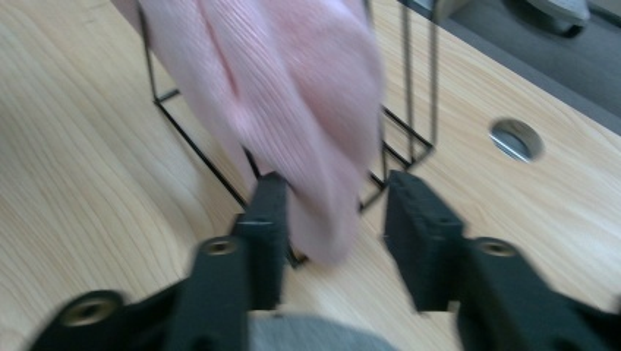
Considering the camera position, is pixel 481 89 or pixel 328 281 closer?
pixel 328 281

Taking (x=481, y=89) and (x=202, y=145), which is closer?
(x=202, y=145)

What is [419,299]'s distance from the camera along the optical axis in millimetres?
78

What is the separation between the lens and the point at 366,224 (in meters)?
0.238

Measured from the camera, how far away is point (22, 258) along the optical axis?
205 millimetres

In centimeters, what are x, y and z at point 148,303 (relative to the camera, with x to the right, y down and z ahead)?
(-3.3, 2.6, 6.4)

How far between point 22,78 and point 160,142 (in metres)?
0.147

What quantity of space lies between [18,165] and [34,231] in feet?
0.199

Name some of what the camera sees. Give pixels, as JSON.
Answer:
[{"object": "hat", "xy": [293, 110]}]

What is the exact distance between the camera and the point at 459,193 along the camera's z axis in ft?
0.851

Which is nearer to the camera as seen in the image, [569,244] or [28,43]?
[569,244]

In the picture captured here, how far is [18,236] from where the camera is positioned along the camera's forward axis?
0.696 feet

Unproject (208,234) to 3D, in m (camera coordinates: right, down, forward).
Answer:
(-0.071, 0.042, 0.224)

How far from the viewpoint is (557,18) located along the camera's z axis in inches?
53.87

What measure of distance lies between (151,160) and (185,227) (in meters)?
0.066

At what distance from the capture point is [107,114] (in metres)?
0.268

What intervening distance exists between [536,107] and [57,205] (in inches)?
16.86

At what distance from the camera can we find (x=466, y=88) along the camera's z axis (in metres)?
0.323
